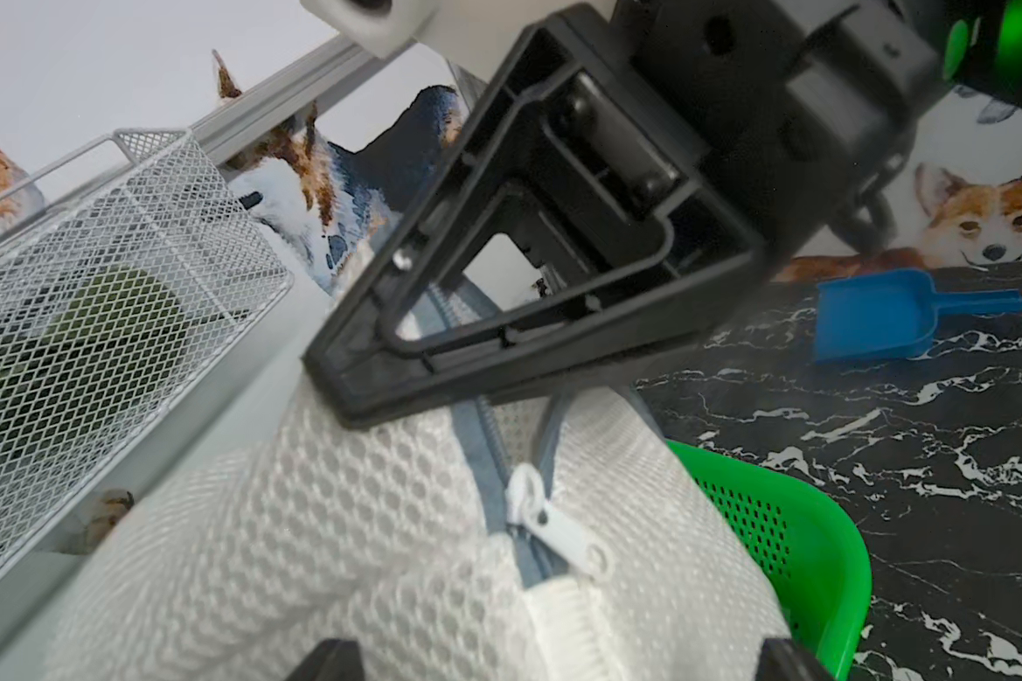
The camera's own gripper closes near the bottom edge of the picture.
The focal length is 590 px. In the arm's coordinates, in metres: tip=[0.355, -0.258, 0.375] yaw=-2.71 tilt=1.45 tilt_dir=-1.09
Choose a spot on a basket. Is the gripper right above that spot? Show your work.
Basket: at (799, 534)
Going straight down, the gripper lands at: (562, 670)
Gap right in the image ~ 0.066 m
Gap up in the image ~ 0.217 m
Image right, in the arm's axes = (cos(yaw), sin(yaw)) = (cos(-2.71), sin(-2.71)) = (-0.908, -0.418)
Image up, in the arm's axes = (-sin(yaw), cos(yaw)) = (0.418, -0.908)
Move = gap right * image right + gap up * image up = 0.066 * (-0.908, -0.418) + 0.217 * (0.418, -0.908) = (0.031, -0.225) m
New position = tip + move = (0.355, -0.258) + (0.031, -0.225) = (0.386, -0.483) m
Distance to move = sqrt(0.031**2 + (-0.225)**2) = 0.227 m
Lined up (within 0.02 m)? 0.227 >= 0.02, so no
